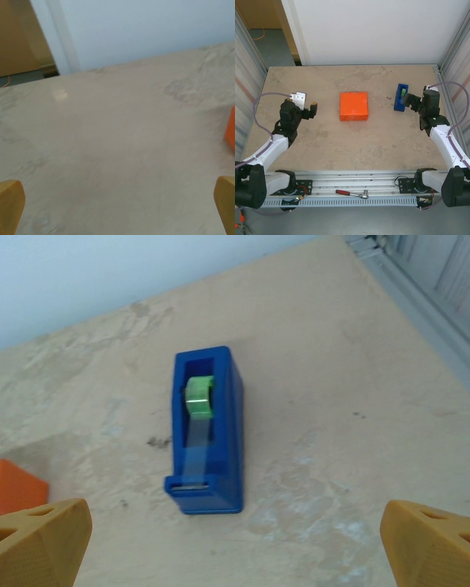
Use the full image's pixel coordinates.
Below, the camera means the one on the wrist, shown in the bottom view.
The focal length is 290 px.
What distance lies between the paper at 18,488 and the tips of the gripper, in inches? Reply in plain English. The Euclidean distance from the gripper fingertips to the paper at 18,488 is 11.7in.
